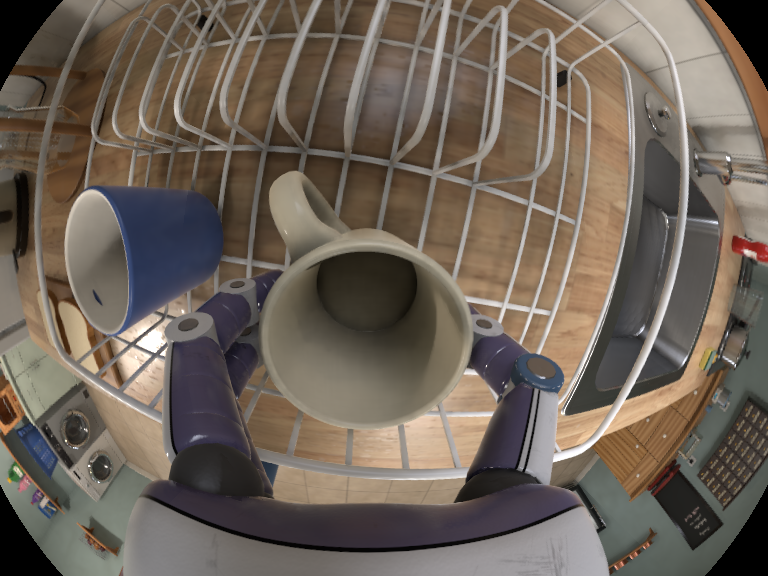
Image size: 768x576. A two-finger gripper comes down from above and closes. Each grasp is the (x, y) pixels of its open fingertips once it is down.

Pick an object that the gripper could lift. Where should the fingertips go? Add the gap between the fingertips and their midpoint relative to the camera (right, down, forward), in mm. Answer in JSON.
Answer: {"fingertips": [[122, 177], [146, 324]], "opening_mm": 90, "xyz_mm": [-148, -21, 98]}

